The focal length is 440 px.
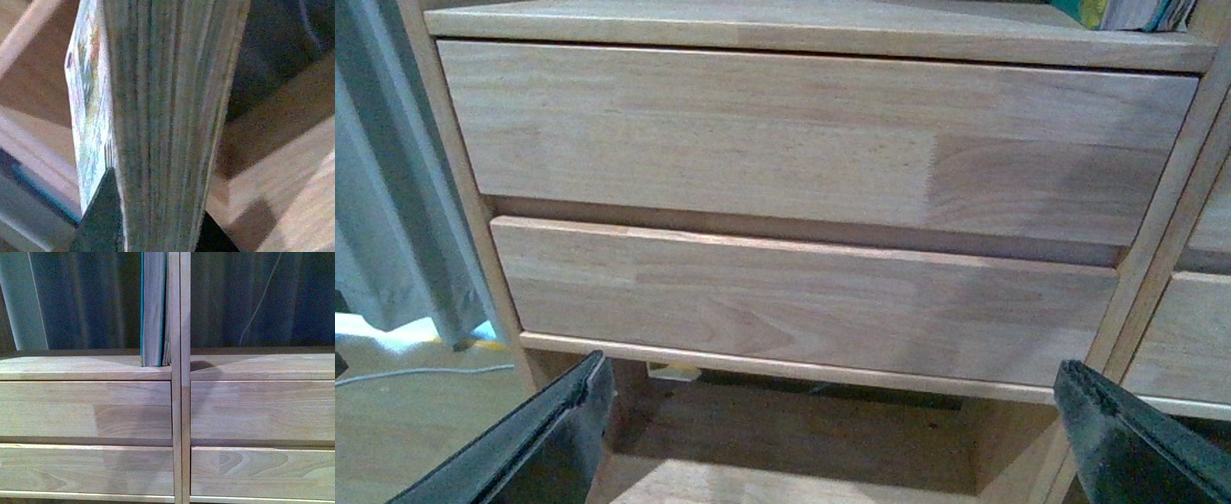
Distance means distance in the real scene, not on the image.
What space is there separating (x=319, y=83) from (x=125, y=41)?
0.59m

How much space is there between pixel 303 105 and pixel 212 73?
0.57m

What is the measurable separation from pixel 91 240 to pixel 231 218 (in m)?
0.51

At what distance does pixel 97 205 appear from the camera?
0.08 m

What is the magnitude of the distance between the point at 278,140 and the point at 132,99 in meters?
0.56

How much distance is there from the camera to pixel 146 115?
6.4cm

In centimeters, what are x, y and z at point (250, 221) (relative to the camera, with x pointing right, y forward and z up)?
(9.3, 54.0, -10.9)

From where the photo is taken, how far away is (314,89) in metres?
0.61

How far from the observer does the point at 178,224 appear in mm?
72

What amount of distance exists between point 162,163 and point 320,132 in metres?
0.51

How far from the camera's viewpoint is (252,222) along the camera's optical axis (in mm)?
535

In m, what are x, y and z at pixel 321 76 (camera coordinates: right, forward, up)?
(0.201, 0.616, 0.068)

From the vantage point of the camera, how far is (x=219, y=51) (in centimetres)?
6.3

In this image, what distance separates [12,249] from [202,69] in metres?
1.07

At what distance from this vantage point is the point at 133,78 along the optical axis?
0.06m

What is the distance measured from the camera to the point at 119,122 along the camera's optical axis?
0.06 m

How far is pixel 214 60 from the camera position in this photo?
0.06 m

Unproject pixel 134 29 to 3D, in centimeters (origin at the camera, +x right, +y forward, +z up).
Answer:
(-0.4, 5.9, 1.3)
